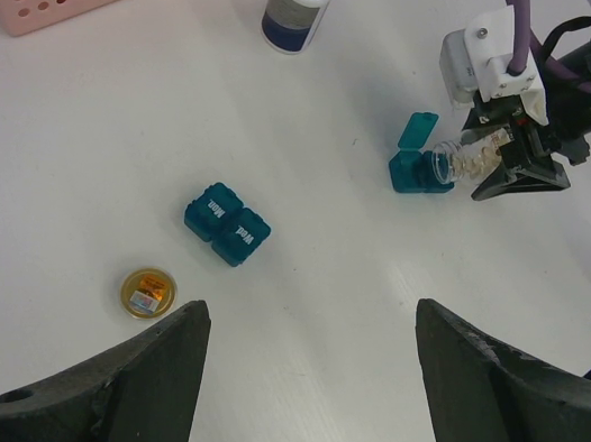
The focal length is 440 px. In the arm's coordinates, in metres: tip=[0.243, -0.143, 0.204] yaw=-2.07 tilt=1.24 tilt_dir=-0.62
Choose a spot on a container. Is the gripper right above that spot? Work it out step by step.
Container: at (26, 6)
Where the gripper would land: (227, 359)
Error right in the image ≈ -0.166 m
Error up in the image ≈ 0.246 m
Image right, in the arm's axes = (cos(yaw), sin(yaw)) = (cos(-2.07), sin(-2.07)) = (-0.479, -0.878)
Image up, in the arm's axes = (-sin(yaw), cos(yaw)) = (0.878, -0.479)
Move = error right * image right + error up * image up = -0.166 * (-0.479, -0.878) + 0.246 * (0.878, -0.479) = (0.296, 0.028) m
Goal = tip + move = (0.243, -0.143) + (0.296, 0.028) = (0.539, -0.115) m
Distance to move = sqrt(0.296^2 + 0.028^2) = 0.297 m
Lined up (within 0.02 m)? 0.297 >= 0.02, so no
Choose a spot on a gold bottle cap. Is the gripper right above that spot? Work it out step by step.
Gold bottle cap: at (148, 289)
Where the gripper would land: (227, 359)
Error right in the image ≈ -0.058 m
Error up in the image ≈ 0.044 m
Image right, in the arm's axes = (cos(yaw), sin(yaw)) = (cos(-2.07), sin(-2.07)) = (-0.479, -0.878)
Image up, in the arm's axes = (-sin(yaw), cos(yaw)) = (0.878, -0.479)
Move = error right * image right + error up * image up = -0.058 * (-0.479, -0.878) + 0.044 * (0.878, -0.479) = (0.066, 0.030) m
Goal = tip + move = (0.243, -0.143) + (0.066, 0.030) = (0.309, -0.113) m
Distance to move = sqrt(0.066^2 + 0.030^2) = 0.072 m
Lined up (within 0.02 m)? 0.072 >= 0.02, so no
